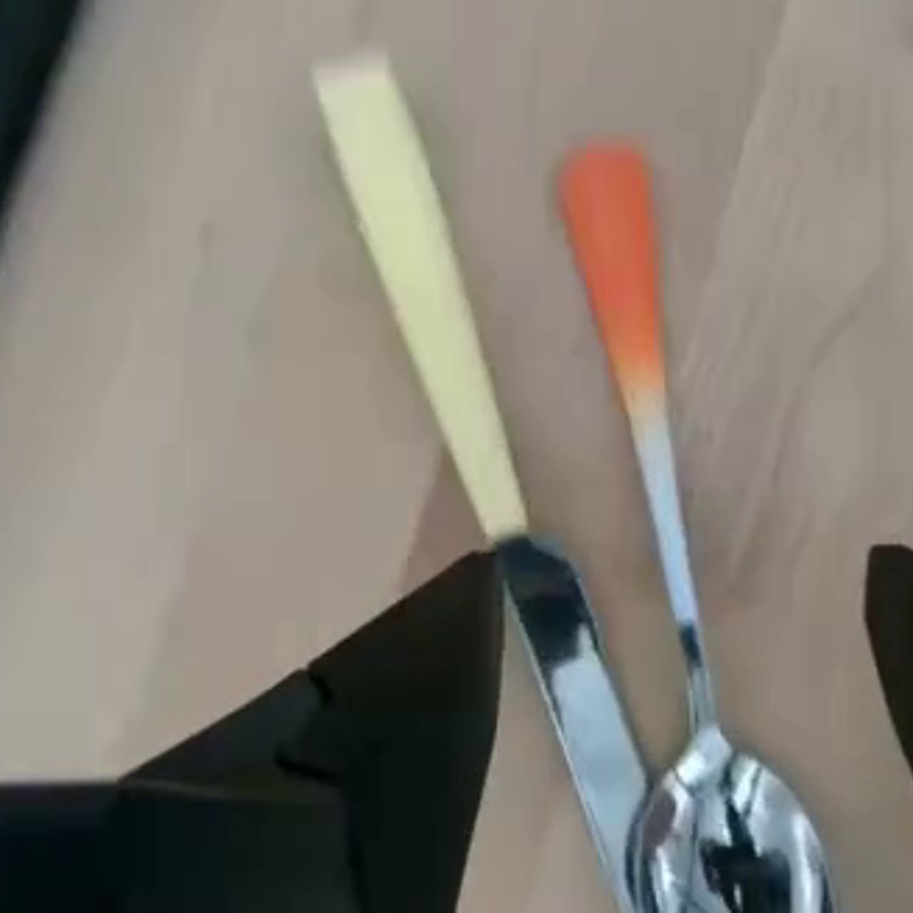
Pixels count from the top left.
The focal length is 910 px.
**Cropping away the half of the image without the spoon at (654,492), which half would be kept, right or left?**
Right.

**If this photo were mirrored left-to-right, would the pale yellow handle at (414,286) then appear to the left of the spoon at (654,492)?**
No.

